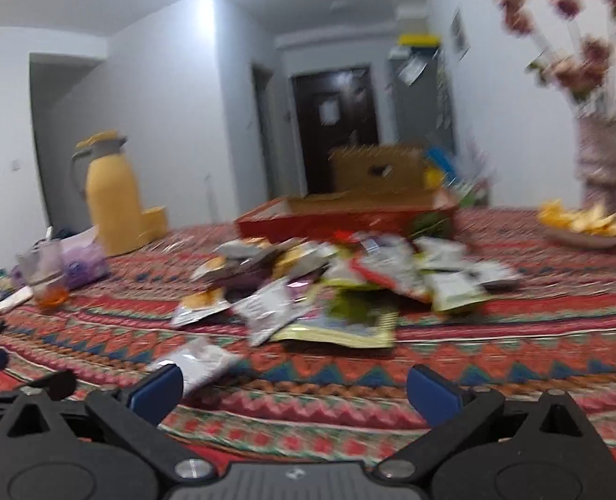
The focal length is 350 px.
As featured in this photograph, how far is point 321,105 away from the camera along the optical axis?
15.515 feet

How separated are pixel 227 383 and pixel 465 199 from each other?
2053mm

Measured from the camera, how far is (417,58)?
9.028 ft

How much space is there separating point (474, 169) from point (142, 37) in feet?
10.792

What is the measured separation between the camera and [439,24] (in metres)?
2.532

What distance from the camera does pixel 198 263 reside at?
1.921ft

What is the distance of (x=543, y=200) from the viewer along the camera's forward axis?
114.2 cm

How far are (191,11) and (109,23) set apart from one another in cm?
91.9

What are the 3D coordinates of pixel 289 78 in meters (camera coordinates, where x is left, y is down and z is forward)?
(0.256, -2.553, 4.693)

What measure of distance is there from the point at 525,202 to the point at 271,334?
1.494 meters

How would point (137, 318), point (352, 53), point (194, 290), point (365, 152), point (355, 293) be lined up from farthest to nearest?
1. point (352, 53)
2. point (365, 152)
3. point (194, 290)
4. point (137, 318)
5. point (355, 293)

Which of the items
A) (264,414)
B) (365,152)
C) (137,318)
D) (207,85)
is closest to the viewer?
(264,414)

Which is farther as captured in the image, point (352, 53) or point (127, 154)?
point (352, 53)

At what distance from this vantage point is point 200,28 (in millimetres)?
2634

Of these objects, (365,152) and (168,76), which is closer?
(365,152)

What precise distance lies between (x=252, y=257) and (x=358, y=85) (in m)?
4.816

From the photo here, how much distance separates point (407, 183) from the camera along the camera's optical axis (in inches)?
53.24

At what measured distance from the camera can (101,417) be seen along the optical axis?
0.206ft

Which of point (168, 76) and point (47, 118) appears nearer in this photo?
point (168, 76)

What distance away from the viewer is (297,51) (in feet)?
14.831

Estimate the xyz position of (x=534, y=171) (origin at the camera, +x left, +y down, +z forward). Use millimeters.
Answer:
(-951, -356, 1218)

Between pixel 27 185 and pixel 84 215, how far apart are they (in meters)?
1.406

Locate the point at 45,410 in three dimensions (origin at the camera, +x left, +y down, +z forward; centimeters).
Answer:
(6.3, 3.6, 5.8)
